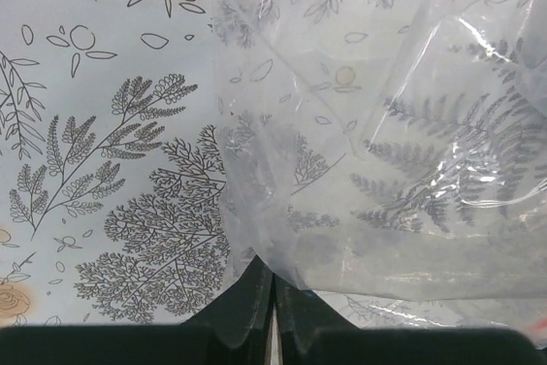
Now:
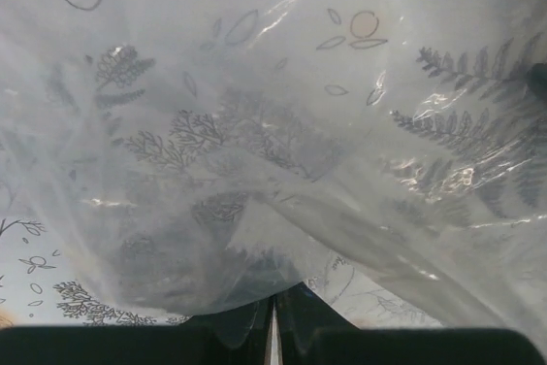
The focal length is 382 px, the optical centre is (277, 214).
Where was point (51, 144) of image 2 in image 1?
[106, 141]
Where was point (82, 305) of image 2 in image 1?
[96, 286]
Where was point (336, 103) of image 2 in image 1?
[322, 129]
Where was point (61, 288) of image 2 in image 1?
[81, 269]
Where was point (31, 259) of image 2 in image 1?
[63, 239]
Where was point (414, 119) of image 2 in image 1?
[378, 146]
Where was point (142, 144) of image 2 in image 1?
[175, 148]
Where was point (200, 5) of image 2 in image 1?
[234, 53]
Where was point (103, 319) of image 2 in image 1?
[110, 303]
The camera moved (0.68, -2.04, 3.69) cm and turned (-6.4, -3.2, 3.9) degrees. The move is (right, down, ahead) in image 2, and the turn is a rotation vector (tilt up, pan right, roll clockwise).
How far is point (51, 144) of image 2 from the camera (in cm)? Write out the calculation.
Same point in image 1: (106, 141)
Lens distortion: small
With the camera's turn undone = (106, 141) rotated by (6.4, 3.2, -3.9) degrees = (121, 109)
Parallax in x = 121 - 51 = 70 px
Pixels from centre = 121 - 277 = -156 px
Depth = (focal length * move right - pixels from centre * move ahead) / parallax = (382 * 0.68 - (-156) * 3.69) / 70 = (259.76 - (-575.64)) / 70 = 835.4 / 70 = 11.9 cm
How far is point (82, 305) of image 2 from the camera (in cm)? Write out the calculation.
Same point in image 1: (96, 286)
Lens distortion: small
With the camera's turn undone = (96, 286) rotated by (6.4, 3.2, -3.9) degrees = (128, 252)
Parallax in y = 252 - 305 = -53 px
Pixels from centre = 252 - 214 = 38 px
Depth = (focal length * move down - pixels from centre * move ahead) / parallax = (382 * (-2.04) - 38 * 3.69) / (-53) = (-779.28 - 140.22) / (-53) = -919.5 / (-53) = 17.3 cm
